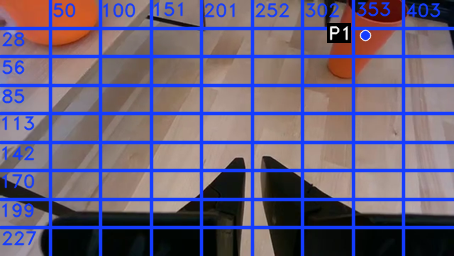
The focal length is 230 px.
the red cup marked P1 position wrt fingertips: right by 19.0 centimetres / up by 7.2 centimetres / forward by 26.6 centimetres
